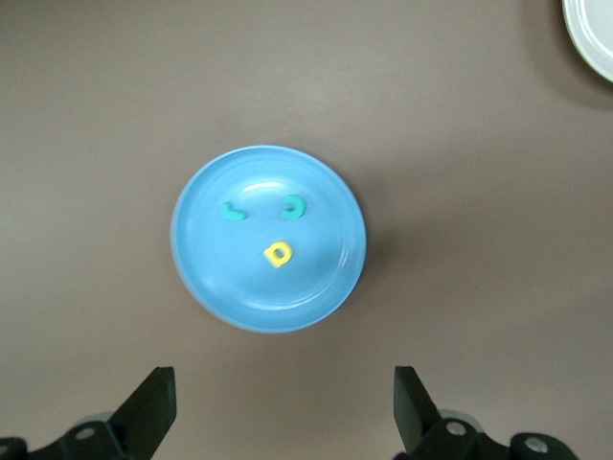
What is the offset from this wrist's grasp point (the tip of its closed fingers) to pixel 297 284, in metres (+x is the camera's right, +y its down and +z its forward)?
(-0.003, -0.008, 0.238)

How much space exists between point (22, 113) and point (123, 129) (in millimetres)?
106

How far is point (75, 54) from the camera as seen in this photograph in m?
0.363

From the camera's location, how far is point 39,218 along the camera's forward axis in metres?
0.406

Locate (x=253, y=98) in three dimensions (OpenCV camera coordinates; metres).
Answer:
(-0.055, -0.134, 0.365)

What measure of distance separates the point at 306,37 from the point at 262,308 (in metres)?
0.277

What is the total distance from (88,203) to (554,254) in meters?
0.499

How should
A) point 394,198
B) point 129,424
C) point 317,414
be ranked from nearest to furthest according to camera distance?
point 129,424 < point 394,198 < point 317,414

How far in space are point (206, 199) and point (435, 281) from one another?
0.257m

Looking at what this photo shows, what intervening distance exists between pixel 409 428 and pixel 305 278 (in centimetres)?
27.8

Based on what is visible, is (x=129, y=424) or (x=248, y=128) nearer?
(x=129, y=424)

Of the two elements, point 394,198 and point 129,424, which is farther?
point 394,198

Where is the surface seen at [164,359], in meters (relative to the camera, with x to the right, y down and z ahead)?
(-0.173, 0.150, 0.440)

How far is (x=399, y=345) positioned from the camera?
420 mm

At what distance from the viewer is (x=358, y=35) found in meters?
0.346

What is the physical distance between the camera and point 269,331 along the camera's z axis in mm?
403

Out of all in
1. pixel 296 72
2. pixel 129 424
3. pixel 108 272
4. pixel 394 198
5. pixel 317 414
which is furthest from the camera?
pixel 317 414

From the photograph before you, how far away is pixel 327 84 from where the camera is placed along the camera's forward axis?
14.11 inches

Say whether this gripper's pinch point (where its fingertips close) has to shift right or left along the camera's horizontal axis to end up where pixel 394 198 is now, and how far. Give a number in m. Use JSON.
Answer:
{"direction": "right", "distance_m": 0.097}

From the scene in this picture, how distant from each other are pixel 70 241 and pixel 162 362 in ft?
0.570

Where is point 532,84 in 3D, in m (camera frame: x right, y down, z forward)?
(0.211, -0.142, 0.349)

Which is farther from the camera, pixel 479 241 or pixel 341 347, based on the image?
pixel 341 347

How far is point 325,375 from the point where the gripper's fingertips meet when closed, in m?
0.289

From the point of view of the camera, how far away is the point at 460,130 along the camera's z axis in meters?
0.362

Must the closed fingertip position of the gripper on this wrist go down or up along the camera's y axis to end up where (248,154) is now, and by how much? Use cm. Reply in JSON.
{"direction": "up", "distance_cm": 14.0}

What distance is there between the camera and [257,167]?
371mm

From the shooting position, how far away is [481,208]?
379 mm
